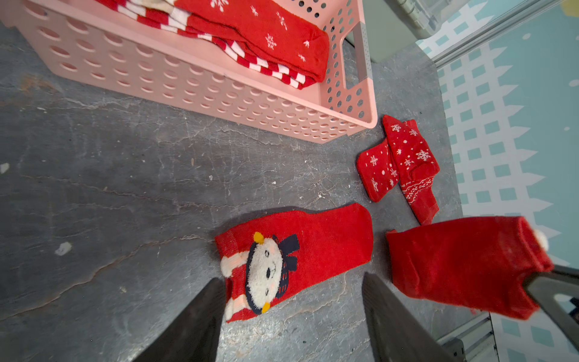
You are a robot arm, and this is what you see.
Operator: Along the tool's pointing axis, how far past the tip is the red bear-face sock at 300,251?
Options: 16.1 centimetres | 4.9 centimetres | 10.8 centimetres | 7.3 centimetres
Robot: 10.8 centimetres
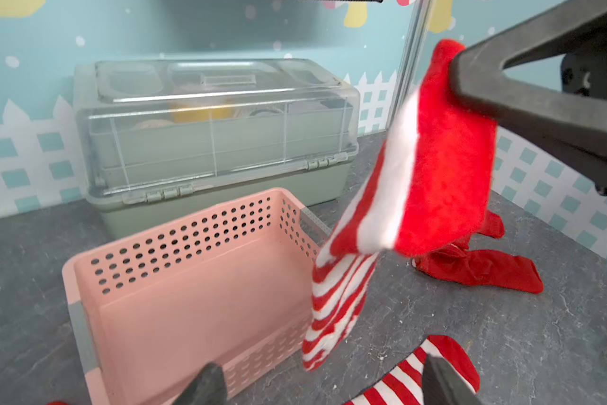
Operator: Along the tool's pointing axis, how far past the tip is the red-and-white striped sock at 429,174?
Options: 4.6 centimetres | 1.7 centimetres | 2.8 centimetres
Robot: 2.8 centimetres
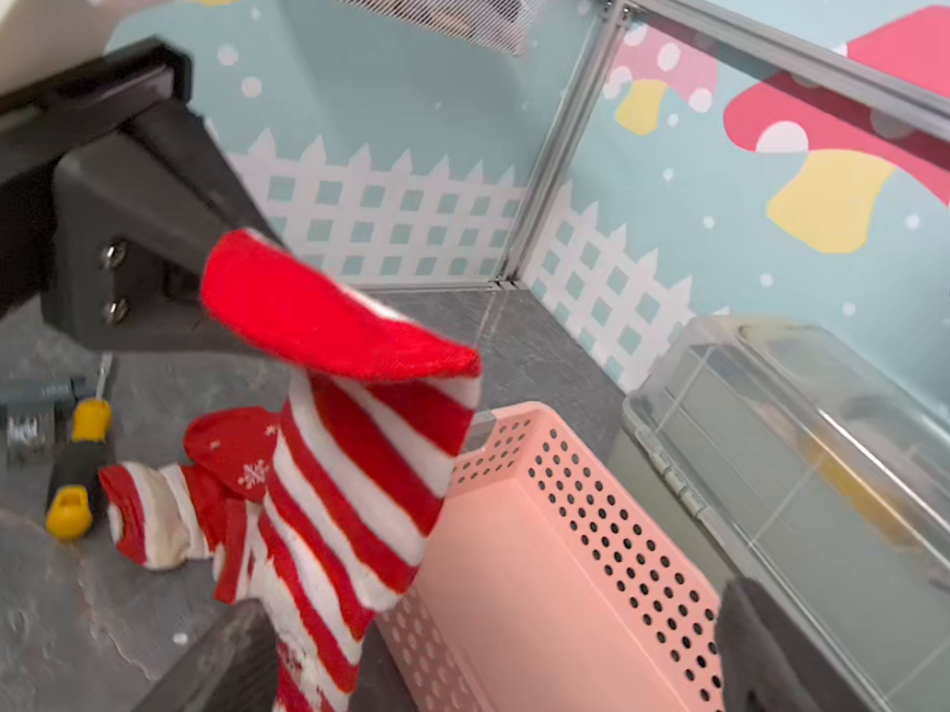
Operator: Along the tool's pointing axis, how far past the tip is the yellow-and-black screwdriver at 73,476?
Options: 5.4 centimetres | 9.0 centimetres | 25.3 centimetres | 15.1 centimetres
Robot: 25.3 centimetres
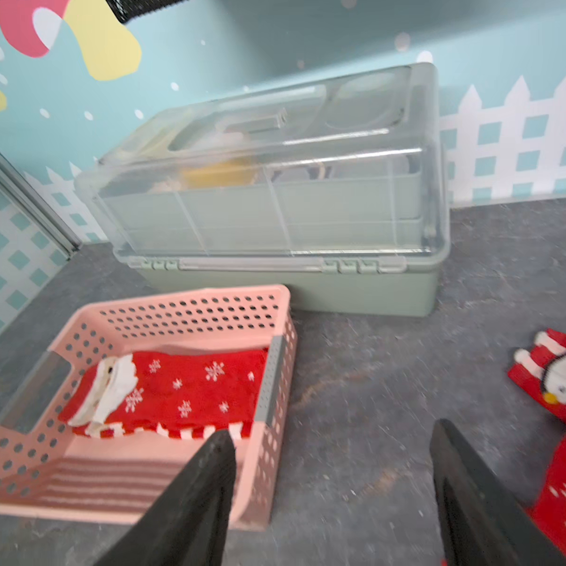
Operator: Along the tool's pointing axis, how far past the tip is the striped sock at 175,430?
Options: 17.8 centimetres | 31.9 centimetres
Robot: 17.8 centimetres
